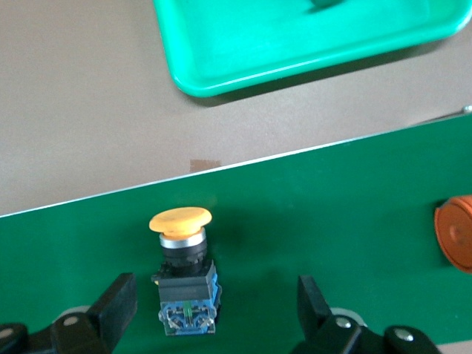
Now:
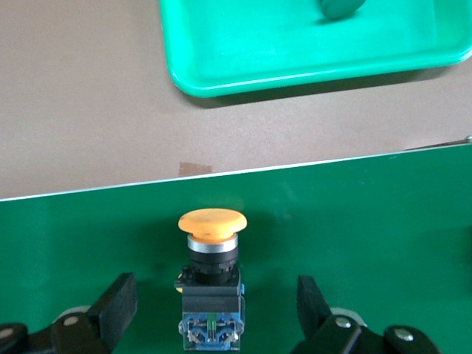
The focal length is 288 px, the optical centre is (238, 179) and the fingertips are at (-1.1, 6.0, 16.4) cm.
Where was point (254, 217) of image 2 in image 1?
[257, 207]
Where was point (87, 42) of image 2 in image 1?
[94, 57]
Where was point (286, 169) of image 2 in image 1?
[287, 157]
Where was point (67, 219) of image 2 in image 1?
[92, 221]
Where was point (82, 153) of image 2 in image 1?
[101, 161]
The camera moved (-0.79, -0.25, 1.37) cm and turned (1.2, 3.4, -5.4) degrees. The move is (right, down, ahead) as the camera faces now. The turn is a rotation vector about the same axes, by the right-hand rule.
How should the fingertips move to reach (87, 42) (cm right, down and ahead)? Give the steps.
Same point in image 1: (94, 57)
Lens distortion: small
Corrected for the turn = (94, 57) rotated by (-1.2, -3.4, 5.4) degrees = (86, 46)
Parallax in y = 46 - 42 = 4 px, too small to triangulate
Depth: about 25.4 cm
Right of the camera: about -13.5 cm
Down from the camera: about -12.2 cm
Offset = (right, down, depth) - fingertips = (-13.5, -12.2, 25.4) - (-1.1, 6.0, 16.4) = (-12.4, -18.2, 9.0) cm
Is that point where the fingertips would close? no
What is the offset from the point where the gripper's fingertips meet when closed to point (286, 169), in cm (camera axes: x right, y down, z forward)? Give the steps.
Same point in image 1: (287, 157)
Lens distortion: small
Corrected for the turn = (287, 157) rotated by (-1.2, -3.4, 5.4) degrees = (271, 167)
Parallax in x = 271 - 286 = -15 px
Pixels from centre = 271 - 238 = 33 px
Depth = (focal length * move right - pixels from centre * move ahead) / parallax = (288 * (-0.79) - 33 * 1.37) / (-15) = (-227.52 - 45.21) / (-15) = -272.73 / (-15) = 18.2 cm
Right of the camera = (x - centre x) * depth / focal length = (286 - 238) * 18.2 / 288 = 3.0 cm
Down from the camera = (y - centre y) * depth / focal length = (169 - 179) * 18.2 / 288 = -0.6 cm
Offset = (right, down, depth) - fingertips = (3.0, -0.6, 18.2) - (-1.1, 6.0, 16.4) = (4.1, -6.6, 1.8) cm
Is that point where the fingertips would close? no
